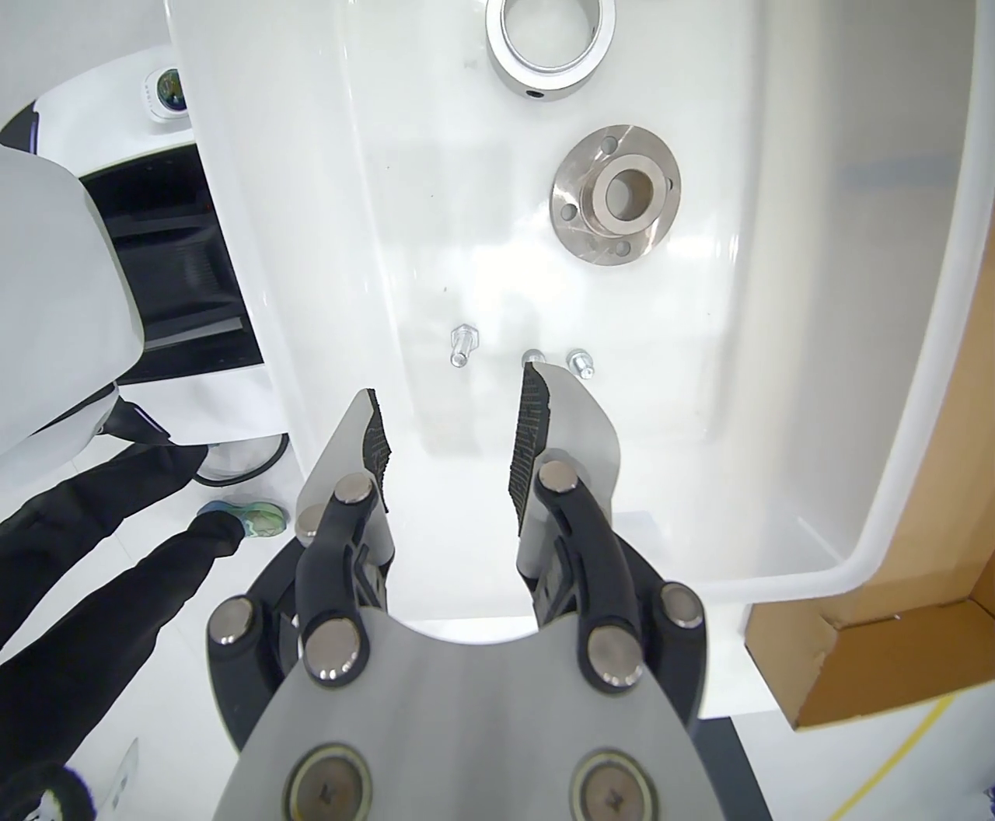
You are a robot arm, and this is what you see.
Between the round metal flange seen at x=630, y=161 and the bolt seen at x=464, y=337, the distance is 4.2 in.
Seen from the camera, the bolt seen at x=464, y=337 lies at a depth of 7.7 in.
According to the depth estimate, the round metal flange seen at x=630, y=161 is 5.5 in from the camera.
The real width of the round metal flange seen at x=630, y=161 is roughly 2.2 in.
